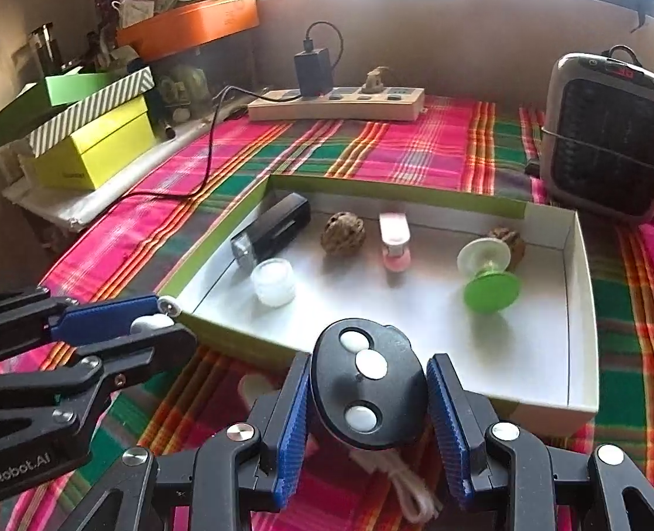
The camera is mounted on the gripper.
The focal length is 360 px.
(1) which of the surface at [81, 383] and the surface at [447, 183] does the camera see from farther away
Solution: The surface at [447, 183]
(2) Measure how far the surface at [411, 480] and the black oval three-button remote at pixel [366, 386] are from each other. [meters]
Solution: 0.065 m
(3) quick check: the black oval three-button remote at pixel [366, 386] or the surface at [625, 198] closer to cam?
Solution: The black oval three-button remote at pixel [366, 386]
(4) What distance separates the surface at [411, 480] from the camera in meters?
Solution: 0.132 m
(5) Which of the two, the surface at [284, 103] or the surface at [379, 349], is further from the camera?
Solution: The surface at [284, 103]
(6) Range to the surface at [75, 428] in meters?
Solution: 0.078 m
